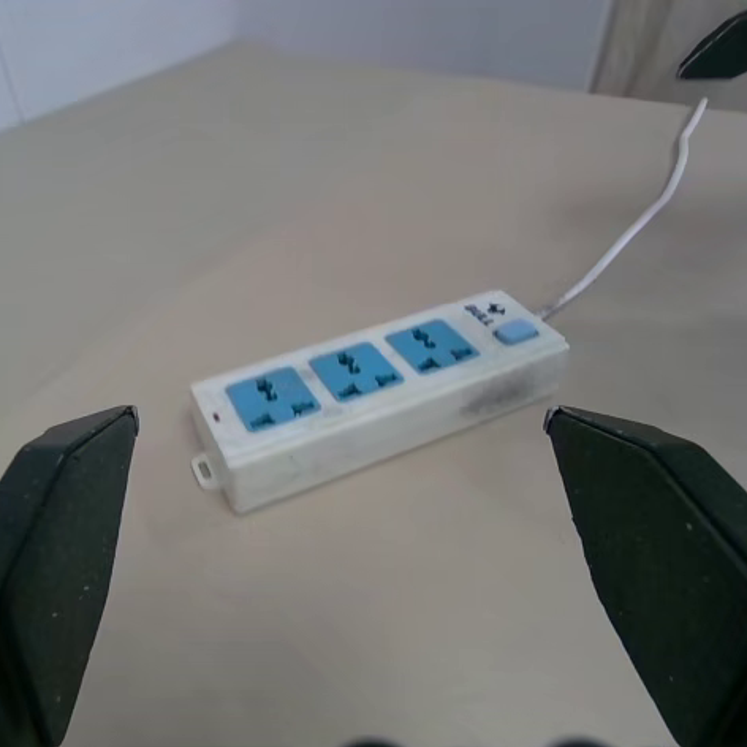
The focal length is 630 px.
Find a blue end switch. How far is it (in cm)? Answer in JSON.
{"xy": [271, 399], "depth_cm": 27.3}
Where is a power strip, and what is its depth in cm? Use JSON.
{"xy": [303, 418], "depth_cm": 26.0}
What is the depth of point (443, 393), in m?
0.274
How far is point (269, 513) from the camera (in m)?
0.262
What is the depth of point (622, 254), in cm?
41.0
